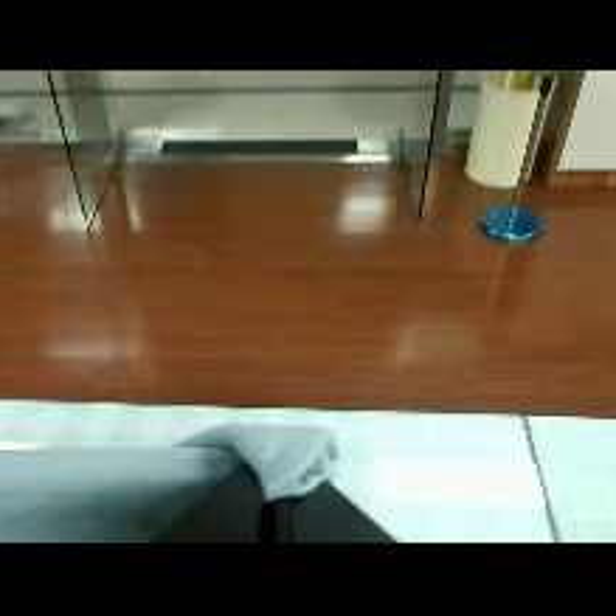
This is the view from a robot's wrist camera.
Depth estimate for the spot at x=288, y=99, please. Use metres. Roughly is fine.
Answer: 1.07
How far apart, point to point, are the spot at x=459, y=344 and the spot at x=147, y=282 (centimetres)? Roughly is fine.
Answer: 38
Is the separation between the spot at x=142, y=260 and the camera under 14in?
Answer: no
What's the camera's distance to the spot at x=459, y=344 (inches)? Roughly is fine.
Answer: 28
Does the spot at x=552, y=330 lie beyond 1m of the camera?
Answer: no
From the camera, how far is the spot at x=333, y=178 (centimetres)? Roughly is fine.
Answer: 99
